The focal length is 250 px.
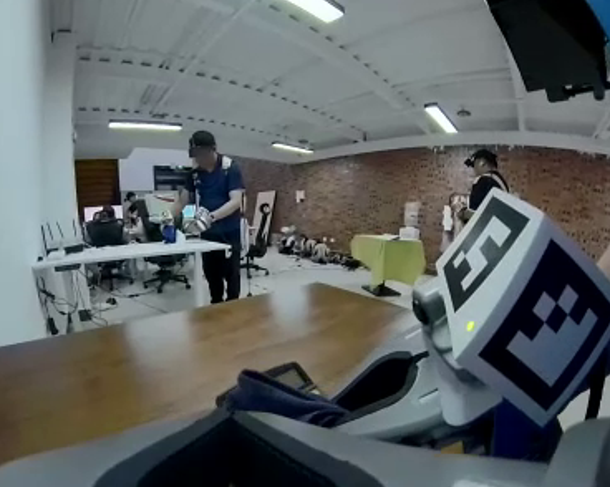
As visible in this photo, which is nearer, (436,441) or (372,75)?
(436,441)

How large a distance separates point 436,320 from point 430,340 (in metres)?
0.014

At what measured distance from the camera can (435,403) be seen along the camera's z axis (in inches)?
4.44

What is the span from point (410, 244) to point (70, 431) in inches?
123.45

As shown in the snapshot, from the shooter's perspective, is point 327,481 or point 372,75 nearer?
point 327,481

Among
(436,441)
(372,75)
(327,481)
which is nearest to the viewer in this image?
(327,481)

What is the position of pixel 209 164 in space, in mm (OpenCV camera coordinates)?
(-594, -535, 1556)

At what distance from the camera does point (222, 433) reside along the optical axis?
7.7 centimetres

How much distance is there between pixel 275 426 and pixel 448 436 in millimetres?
92

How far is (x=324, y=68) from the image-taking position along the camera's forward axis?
104.01 inches

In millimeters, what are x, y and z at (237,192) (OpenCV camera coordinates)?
(-438, -352, 1663)

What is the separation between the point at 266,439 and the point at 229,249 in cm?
168.5

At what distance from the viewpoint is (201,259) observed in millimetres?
1553

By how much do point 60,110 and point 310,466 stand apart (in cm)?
241.3

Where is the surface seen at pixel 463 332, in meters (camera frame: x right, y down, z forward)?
(0.070, 0.035, 0.102)

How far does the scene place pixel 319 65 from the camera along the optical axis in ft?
8.461

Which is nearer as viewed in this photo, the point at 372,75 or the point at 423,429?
the point at 423,429

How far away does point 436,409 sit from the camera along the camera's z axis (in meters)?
0.108

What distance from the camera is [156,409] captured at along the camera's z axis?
0.762 ft

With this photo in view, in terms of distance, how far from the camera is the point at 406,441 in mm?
111

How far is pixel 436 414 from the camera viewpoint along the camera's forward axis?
106 mm

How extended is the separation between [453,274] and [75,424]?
0.403 meters

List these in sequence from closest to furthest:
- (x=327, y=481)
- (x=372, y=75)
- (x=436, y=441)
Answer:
(x=327, y=481) < (x=436, y=441) < (x=372, y=75)
